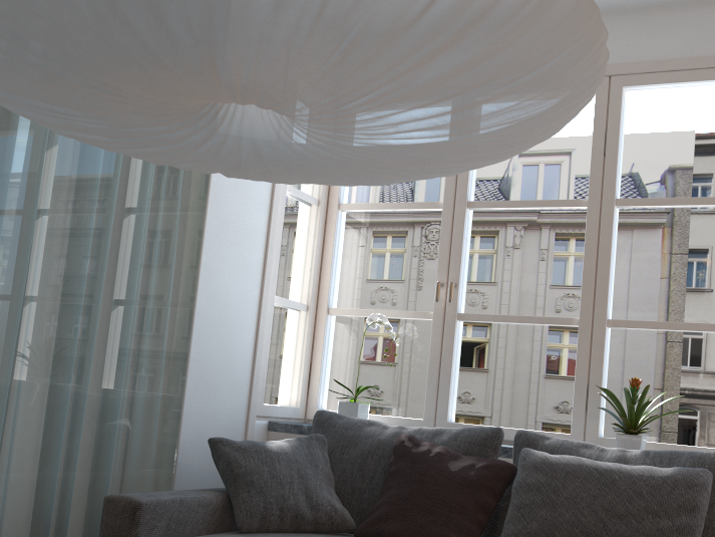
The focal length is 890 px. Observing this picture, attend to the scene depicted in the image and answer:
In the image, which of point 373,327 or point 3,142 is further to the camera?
point 373,327

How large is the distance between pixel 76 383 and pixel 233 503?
68 centimetres

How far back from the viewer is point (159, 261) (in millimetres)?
3402

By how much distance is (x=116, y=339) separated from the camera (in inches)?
126

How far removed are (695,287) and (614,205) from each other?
187 feet

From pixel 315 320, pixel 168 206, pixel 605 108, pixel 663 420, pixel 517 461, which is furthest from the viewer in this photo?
pixel 663 420

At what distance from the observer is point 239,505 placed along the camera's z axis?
10.1 ft

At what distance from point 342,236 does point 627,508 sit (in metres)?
39.7

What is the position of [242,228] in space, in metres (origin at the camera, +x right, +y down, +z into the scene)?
(-0.50, -0.17, 3.87)

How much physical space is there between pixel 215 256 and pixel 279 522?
3.81 feet

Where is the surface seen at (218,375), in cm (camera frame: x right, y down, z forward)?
(-59, 45, 373)

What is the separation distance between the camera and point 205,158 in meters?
2.09

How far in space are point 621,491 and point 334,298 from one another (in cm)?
3936

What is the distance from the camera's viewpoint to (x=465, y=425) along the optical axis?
3959mm

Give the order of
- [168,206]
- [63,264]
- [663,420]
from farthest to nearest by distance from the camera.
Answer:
[663,420] > [168,206] > [63,264]

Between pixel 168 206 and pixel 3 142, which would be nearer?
pixel 3 142

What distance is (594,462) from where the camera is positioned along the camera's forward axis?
9.80ft

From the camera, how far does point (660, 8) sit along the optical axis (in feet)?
12.8

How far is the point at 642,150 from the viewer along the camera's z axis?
58.8 m

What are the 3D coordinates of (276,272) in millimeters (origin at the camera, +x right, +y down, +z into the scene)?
(-373, 20, 4104)

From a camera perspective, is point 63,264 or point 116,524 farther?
point 63,264

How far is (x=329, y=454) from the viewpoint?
3487mm

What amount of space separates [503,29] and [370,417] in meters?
2.95
